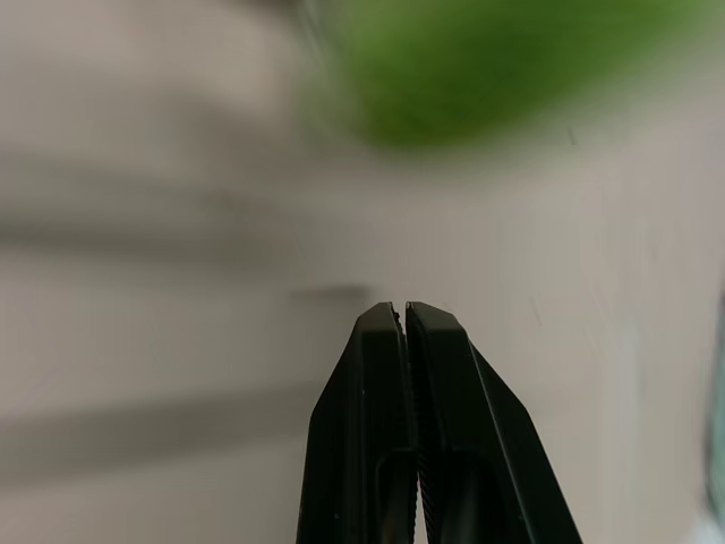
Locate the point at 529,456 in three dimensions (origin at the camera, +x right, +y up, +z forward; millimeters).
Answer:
(24, -25, 61)

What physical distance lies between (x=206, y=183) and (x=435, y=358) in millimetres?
55

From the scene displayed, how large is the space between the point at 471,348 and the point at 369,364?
18 mm

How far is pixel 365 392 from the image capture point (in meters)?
0.07

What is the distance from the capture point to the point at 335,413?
0.07m

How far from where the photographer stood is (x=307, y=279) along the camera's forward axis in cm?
10.0

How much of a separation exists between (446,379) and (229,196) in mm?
56

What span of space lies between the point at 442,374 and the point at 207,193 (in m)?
0.06

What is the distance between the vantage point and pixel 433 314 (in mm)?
85

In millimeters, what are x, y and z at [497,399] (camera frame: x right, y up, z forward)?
(21, -19, 67)

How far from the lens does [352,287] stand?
10.7cm

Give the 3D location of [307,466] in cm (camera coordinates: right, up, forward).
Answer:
(-0.7, -2.6, 6.0)

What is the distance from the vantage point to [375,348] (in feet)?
0.24

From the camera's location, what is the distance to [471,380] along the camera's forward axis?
6.8 centimetres

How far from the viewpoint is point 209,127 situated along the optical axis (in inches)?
3.48

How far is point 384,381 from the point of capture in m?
0.07
